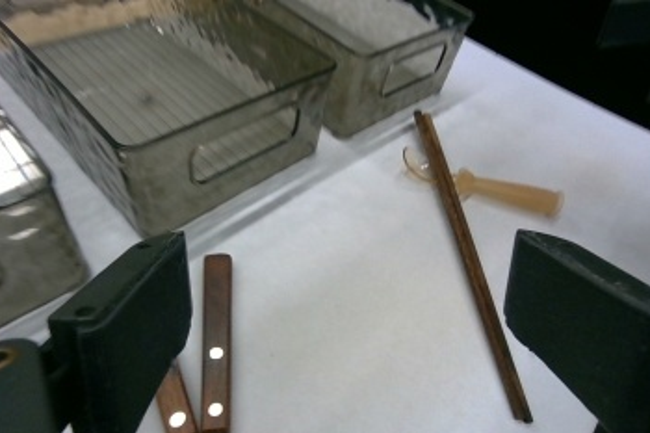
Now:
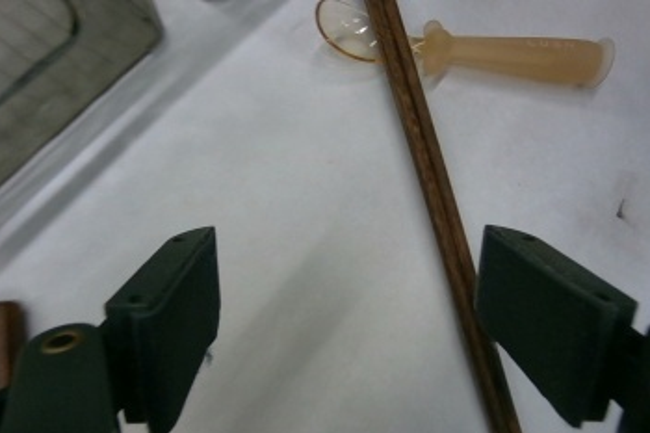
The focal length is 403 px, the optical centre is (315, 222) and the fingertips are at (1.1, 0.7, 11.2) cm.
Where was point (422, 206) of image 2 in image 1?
[458, 256]
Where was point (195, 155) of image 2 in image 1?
[329, 209]
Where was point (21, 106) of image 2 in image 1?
[240, 171]
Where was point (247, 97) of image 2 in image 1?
[359, 188]
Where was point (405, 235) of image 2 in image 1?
[448, 268]
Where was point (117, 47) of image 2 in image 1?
[297, 150]
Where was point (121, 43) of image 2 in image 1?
[295, 151]
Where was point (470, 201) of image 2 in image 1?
[485, 260]
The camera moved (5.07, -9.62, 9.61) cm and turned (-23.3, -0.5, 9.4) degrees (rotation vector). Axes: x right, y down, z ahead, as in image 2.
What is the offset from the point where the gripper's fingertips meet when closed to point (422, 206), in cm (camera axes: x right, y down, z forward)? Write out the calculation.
Match in image 1: (458, 256)
Lens distortion: small
Without the rotation = (458, 256) rotated by (23.3, 0.5, -9.4) degrees = (461, 61)
Parallax in y = 61 − 206 = -145 px
Pixels from centre = 61 − 222 = -161 px
Depth = (focal length × move down − pixels from centre × move ahead) / parallax = (403 × (-9.62) − (-161) × 9.61) / (-145) = (-3876.86 − (-1547.21)) / (-145) = -2329.65 / (-145) = 16.1 cm
Right of the camera = (x − centre x) × depth / focal length = (422 − 315) × 16.1 / 403 = 4.3 cm
Down from the camera = (y − centre y) × depth / focal length = (206 − 222) × 16.1 / 403 = -0.6 cm
From the fingertips = (right, down, depth) − fingertips = (4.3, -0.6, 16.1) − (1.1, 0.7, 11.2) = (3.2, -1.3, 4.9) cm
Between the fingers? no
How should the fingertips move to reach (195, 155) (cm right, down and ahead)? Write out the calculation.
Match in image 1: (329, 209)
Lens distortion: small
Without the rotation = (329, 209) rotated by (23.3, 0.5, -9.4) degrees = (317, 31)
Parallax in y = 31 − 155 = -124 px
Pixels from centre = 31 − 222 = -191 px
Depth = (focal length × move down − pixels from centre × move ahead) / parallax = (403 × (-9.62) − (-191) × 9.61) / (-124) = (-3876.86 − (-1835.51)) / (-124) = -2041.35 / (-124) = 16.5 cm
Right of the camera = (x − centre x) × depth / focal length = (195 − 315) × 16.5 / 403 = -4.9 cm
Down from the camera = (y − centre y) × depth / focal length = (155 − 222) × 16.5 / 403 = -2.7 cm
From the fingertips = (right, down, depth) − fingertips = (-4.9, -2.7, 16.5) − (1.1, 0.7, 11.2) = (-6.0, -3.4, 5.3) cm
Between the fingers? no
